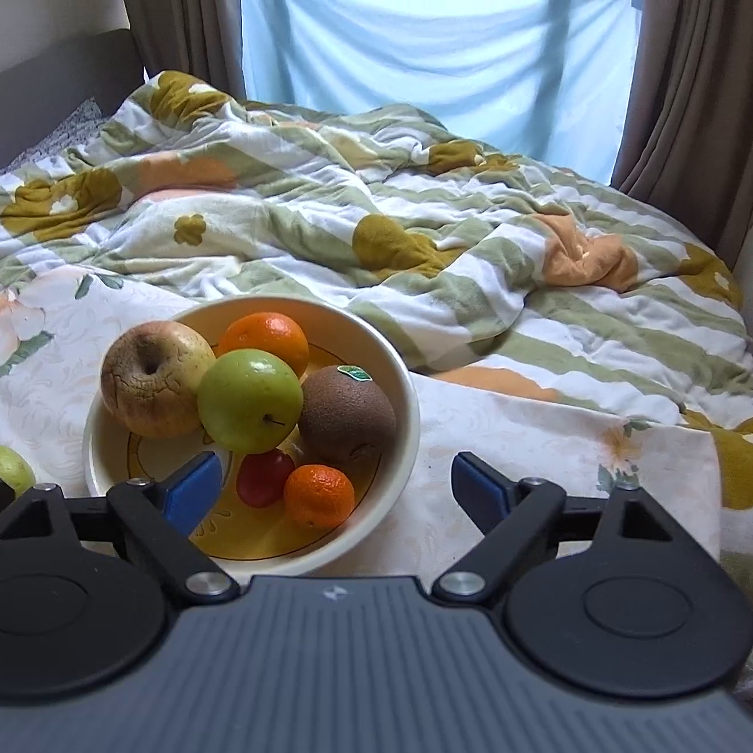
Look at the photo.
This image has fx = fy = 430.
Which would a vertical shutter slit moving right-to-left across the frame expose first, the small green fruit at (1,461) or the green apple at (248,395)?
The green apple.
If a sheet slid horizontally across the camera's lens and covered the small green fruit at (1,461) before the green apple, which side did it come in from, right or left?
Left.
